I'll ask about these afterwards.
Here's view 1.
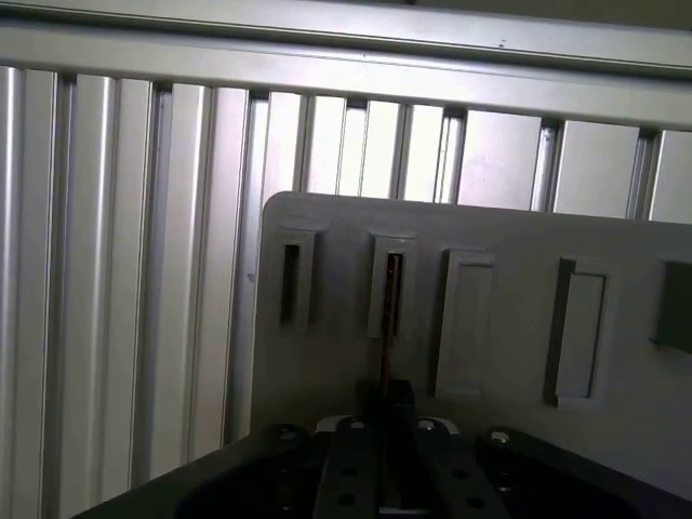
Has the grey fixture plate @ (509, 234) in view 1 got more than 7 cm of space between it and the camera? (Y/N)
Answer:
Y
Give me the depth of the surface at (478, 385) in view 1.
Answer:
16.4 cm from the camera.
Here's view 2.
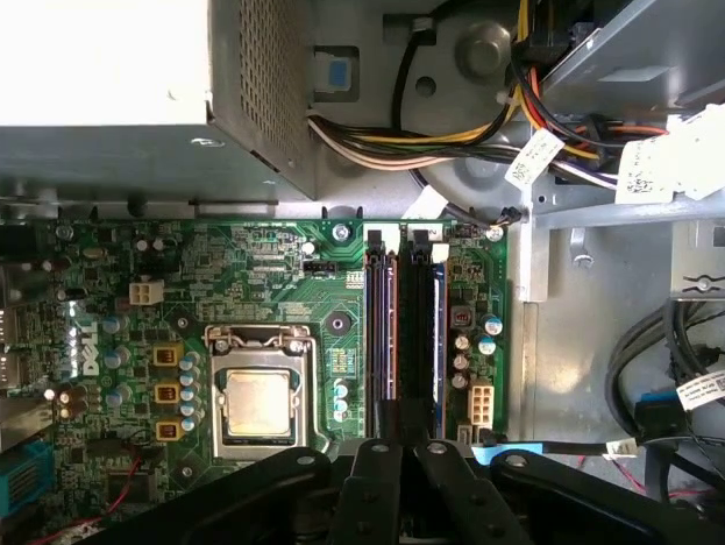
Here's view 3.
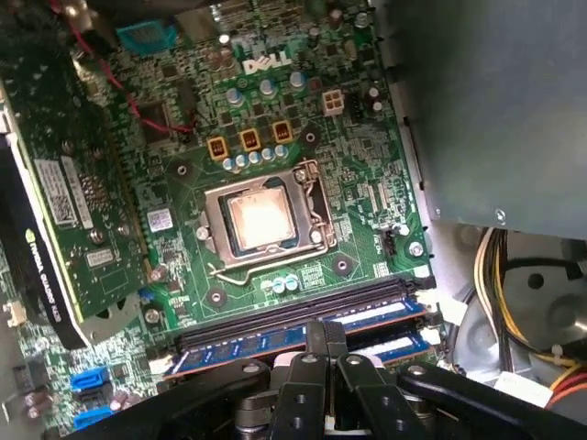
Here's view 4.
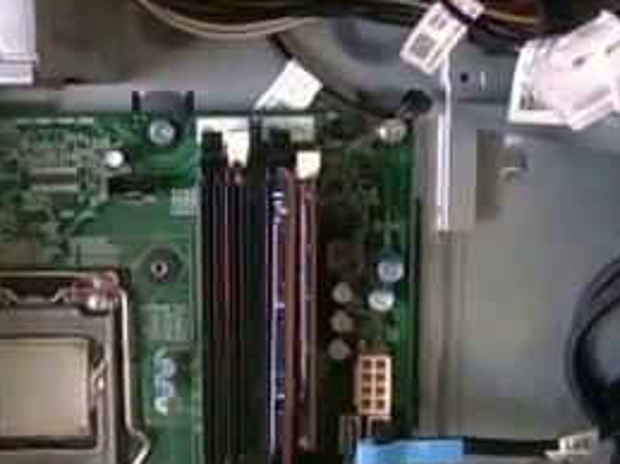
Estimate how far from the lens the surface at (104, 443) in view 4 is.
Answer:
The camera is 30.4 cm from the surface at (104, 443) in view 4.
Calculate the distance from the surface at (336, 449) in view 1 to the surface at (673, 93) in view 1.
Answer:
Roughly 18.8 cm in a straight line.
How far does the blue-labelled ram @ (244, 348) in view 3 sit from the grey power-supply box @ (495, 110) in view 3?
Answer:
approx 15.6 cm
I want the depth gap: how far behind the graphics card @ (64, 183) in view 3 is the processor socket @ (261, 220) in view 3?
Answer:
Estimated 5.4 cm.
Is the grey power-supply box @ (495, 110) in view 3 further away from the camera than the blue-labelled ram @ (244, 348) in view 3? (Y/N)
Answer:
N
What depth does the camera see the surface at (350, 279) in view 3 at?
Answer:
The surface at (350, 279) in view 3 sits about 21.0 cm away.
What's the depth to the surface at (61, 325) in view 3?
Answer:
14.0 cm from the camera.
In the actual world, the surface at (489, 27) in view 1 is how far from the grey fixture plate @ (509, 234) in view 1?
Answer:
approx 8.2 cm
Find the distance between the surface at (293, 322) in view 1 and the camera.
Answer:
Roughly 16.8 cm.
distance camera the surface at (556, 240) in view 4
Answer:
The surface at (556, 240) in view 4 sits about 33.1 cm away.
